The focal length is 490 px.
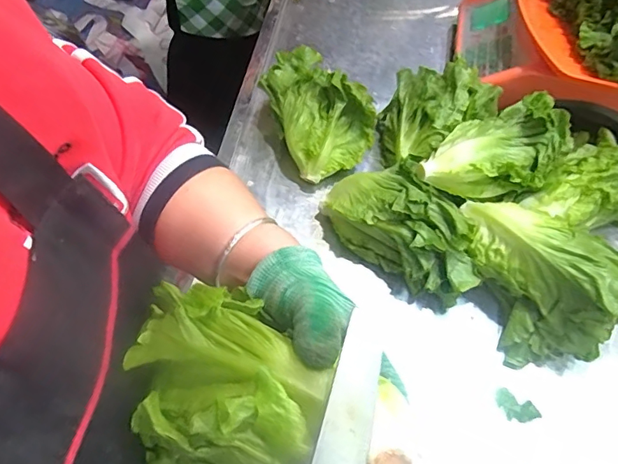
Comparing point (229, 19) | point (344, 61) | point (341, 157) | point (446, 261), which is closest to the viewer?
point (446, 261)

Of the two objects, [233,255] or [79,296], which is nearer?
[79,296]

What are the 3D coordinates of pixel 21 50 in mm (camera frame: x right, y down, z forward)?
(-128, -81, 208)

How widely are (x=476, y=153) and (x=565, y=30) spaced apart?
0.778 ft

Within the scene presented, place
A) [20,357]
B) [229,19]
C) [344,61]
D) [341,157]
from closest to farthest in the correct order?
[20,357]
[341,157]
[344,61]
[229,19]

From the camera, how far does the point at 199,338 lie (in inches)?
9.69

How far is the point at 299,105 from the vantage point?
22.27 inches

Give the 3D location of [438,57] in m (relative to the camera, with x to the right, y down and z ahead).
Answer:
(0.201, -0.273, 0.750)

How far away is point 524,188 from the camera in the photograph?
0.536m

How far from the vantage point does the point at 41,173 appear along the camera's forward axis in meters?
0.221

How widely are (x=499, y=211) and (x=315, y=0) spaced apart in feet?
1.625

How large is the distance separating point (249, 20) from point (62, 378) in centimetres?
104.2

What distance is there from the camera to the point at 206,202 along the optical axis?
1.150 ft

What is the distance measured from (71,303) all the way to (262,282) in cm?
11.9

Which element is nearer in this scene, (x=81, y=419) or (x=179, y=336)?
(x=81, y=419)

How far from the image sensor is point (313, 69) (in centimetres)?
57.4

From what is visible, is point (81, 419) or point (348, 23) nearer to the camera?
point (81, 419)

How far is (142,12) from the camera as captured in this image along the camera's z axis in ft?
6.344

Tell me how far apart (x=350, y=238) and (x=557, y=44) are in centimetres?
36.5

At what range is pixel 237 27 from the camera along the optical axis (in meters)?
1.082

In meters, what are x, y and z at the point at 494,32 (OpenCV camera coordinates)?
(0.266, -0.288, 0.695)

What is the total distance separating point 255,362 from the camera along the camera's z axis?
0.786ft

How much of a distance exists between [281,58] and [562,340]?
43.4cm
